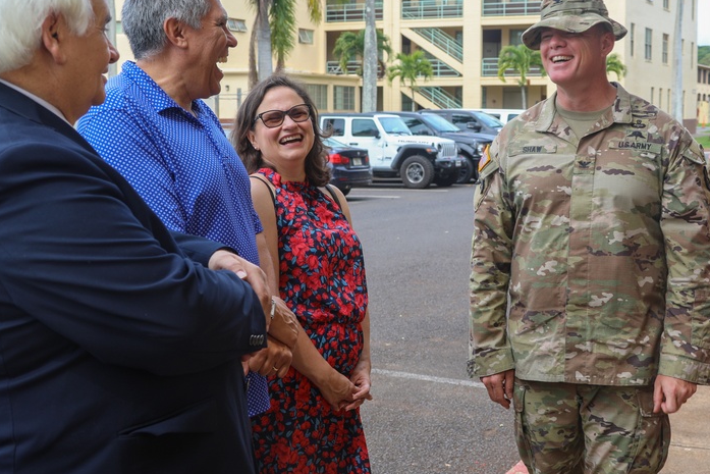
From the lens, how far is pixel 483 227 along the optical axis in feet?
11.0

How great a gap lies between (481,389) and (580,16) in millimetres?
3544

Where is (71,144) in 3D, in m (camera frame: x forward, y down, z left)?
(1.76, -0.17, 0.51)

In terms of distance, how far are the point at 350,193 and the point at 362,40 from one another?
27408 millimetres

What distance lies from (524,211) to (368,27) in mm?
29270

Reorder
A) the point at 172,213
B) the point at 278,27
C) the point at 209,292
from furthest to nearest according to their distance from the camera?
the point at 278,27, the point at 172,213, the point at 209,292

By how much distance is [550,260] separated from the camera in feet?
10.5

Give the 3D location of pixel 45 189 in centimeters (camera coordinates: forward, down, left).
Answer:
(165, -8, 52)

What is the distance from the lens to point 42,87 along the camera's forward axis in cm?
183

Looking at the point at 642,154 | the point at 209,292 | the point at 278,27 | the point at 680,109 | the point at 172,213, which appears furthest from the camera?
the point at 680,109

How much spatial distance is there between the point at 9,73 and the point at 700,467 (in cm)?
405

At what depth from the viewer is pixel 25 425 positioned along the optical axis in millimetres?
1725

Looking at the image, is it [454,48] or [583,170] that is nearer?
[583,170]

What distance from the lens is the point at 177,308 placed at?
1.73 meters

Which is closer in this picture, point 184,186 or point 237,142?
point 184,186

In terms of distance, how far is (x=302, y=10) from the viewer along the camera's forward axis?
49104 millimetres

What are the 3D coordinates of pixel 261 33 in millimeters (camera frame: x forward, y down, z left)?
(25896, -5460, 2508)

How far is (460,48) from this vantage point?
49.1 meters

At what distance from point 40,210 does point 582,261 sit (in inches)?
77.4

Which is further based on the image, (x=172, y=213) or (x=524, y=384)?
(x=524, y=384)

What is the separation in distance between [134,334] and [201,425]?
0.28m

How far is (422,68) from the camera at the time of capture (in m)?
46.7

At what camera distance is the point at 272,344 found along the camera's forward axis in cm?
228
